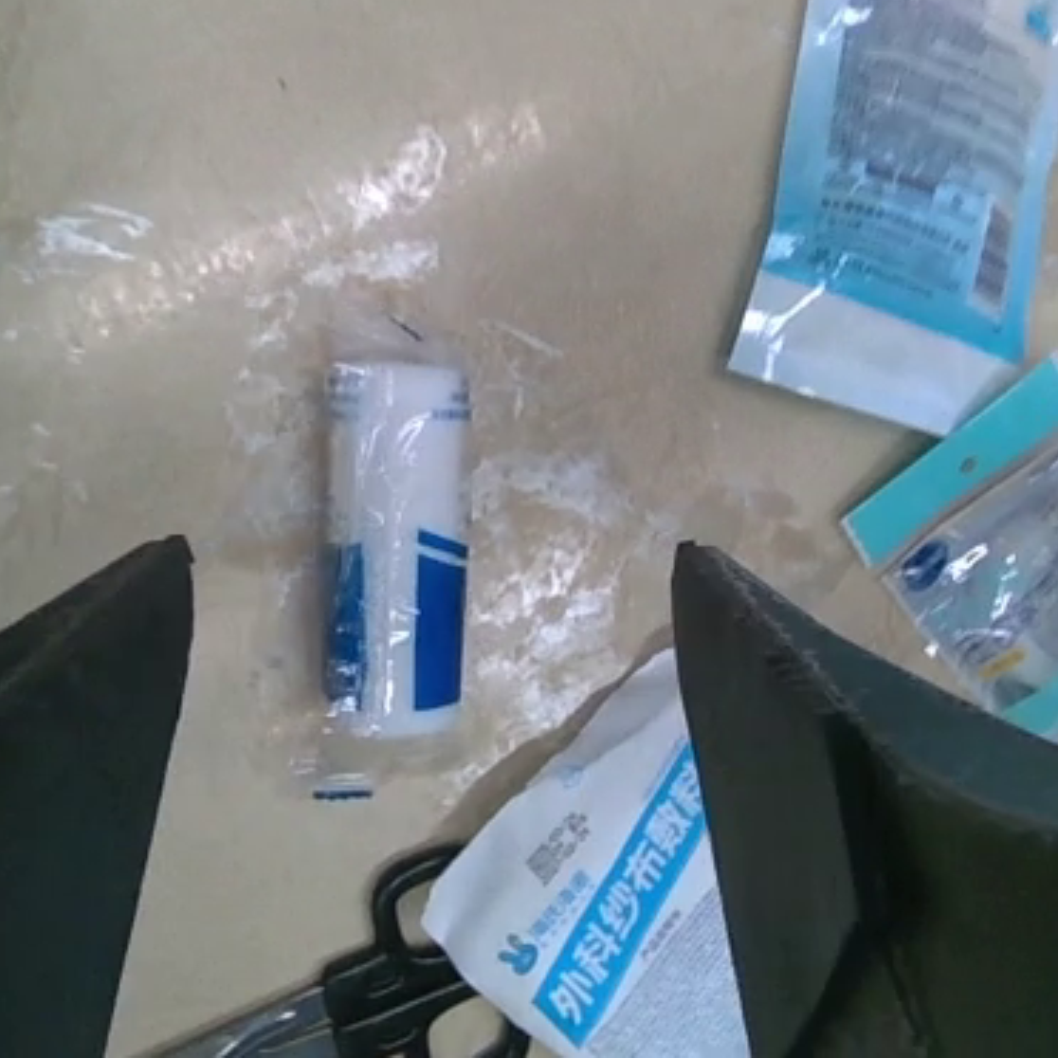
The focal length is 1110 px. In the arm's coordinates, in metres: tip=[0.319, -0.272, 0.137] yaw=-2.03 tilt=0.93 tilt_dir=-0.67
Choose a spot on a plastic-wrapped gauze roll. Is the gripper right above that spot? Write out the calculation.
Plastic-wrapped gauze roll: at (399, 416)
Where the gripper would land: (305, 517)
Error right in the image: about 0.017 m
Error up in the image: about 0.024 m
Image right, in the arm's axes = (cos(yaw), sin(yaw)) = (cos(-2.03), sin(-2.03)) = (-0.443, -0.896)
Image up, in the arm's axes = (-sin(yaw), cos(yaw)) = (0.896, -0.443)
Move = error right * image right + error up * image up = 0.017 * (-0.443, -0.896) + 0.024 * (0.896, -0.443) = (0.014, -0.026) m
New position = tip + move = (0.319, -0.272) + (0.014, -0.026) = (0.333, -0.298) m
Length of the move = sqrt(0.014^2 + (-0.026)^2) = 0.030 m
Lined up (within 0.02 m)? 0.030 >= 0.02, so no
